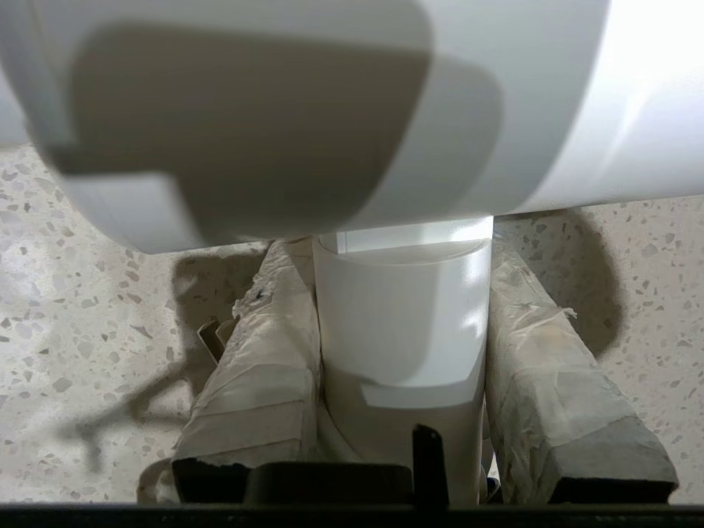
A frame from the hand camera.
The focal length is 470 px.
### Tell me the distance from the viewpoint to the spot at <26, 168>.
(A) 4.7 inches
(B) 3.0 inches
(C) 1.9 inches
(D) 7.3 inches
(A) 4.7 inches

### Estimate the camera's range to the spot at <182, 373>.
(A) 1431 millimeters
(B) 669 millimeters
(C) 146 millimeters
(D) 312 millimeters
(C) 146 millimeters

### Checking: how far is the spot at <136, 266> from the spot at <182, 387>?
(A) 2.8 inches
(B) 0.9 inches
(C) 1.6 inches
(C) 1.6 inches

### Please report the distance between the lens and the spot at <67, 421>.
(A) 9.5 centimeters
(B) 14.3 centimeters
(B) 14.3 centimeters

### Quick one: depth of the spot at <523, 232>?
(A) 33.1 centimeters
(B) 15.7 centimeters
(B) 15.7 centimeters

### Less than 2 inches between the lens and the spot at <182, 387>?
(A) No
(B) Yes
(A) No

